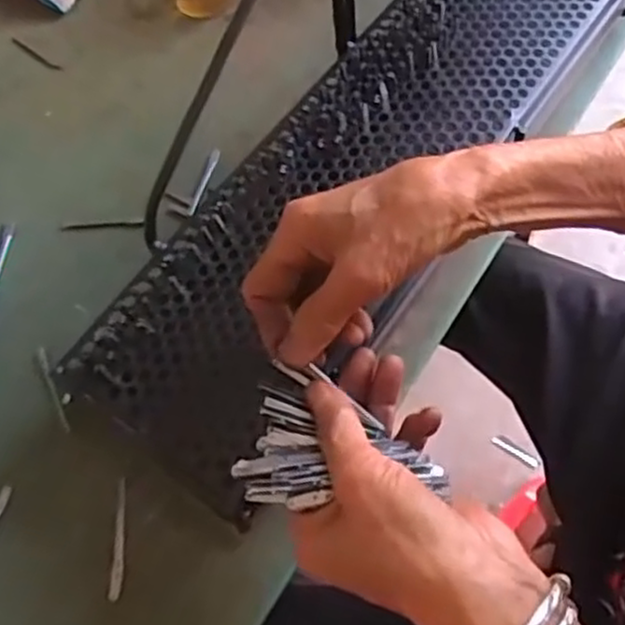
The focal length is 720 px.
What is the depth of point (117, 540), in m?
0.429
